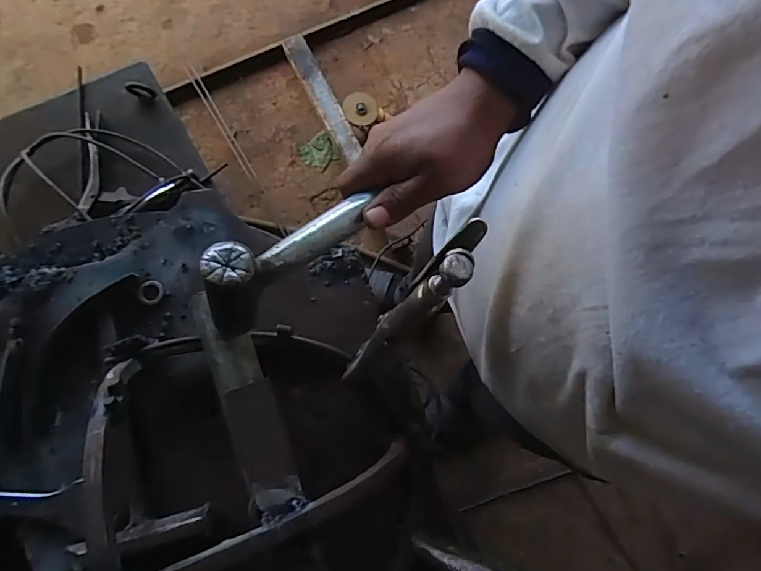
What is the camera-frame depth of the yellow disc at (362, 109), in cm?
121.8
